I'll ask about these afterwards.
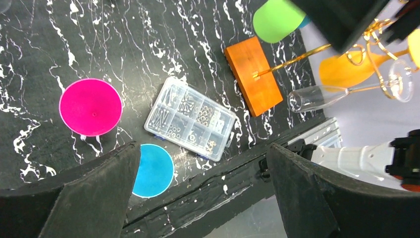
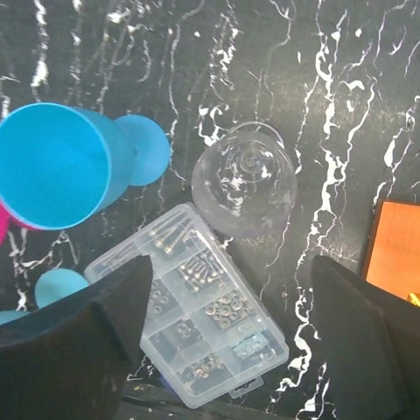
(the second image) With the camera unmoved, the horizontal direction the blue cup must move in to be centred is right.
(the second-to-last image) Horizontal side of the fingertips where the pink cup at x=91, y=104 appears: left
